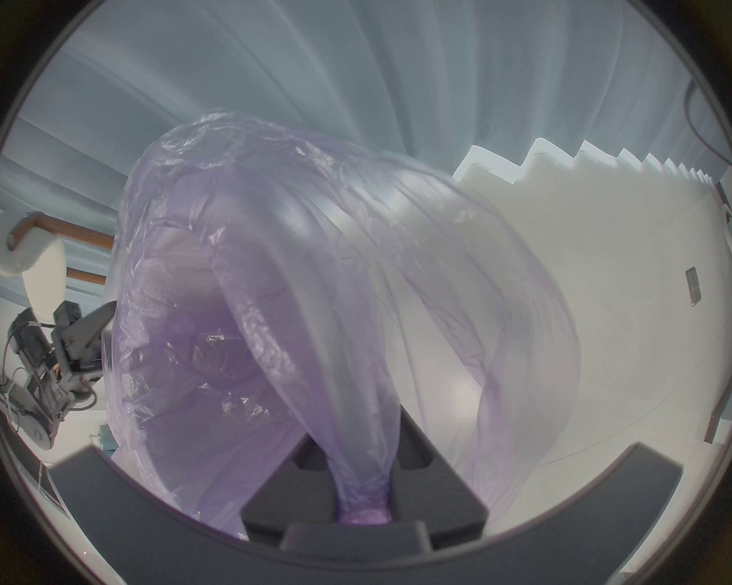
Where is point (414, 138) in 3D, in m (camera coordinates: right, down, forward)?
(0.112, -0.352, 0.367)

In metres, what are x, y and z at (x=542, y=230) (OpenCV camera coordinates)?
(0.421, -0.151, 0.355)

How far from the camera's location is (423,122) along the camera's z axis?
1.017 feet

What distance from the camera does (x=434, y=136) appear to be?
0.33 metres

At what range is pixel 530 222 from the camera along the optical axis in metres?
0.37

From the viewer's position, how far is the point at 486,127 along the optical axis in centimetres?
33.4

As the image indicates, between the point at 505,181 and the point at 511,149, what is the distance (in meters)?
0.08

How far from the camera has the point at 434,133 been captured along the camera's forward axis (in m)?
0.32

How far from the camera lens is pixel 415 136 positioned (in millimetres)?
360

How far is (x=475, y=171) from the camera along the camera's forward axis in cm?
43.5

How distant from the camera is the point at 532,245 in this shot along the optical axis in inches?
14.35

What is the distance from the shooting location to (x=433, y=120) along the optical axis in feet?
0.95

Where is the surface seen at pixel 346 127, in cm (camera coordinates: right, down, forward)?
(-3.4, -29.7, 28.5)

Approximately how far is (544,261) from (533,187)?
0.660 feet
